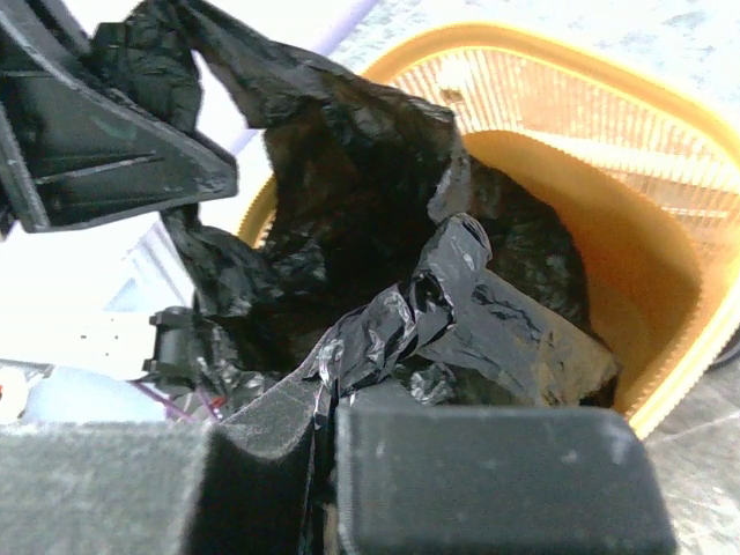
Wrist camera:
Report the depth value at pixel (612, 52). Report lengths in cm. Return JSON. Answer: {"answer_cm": 58.3}
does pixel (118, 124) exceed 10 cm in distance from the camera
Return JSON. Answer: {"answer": true}
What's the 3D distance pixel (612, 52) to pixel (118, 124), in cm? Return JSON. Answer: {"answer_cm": 58.0}
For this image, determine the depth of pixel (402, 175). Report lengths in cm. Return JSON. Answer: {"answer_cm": 23.3}
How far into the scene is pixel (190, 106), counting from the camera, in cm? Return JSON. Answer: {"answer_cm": 21.2}
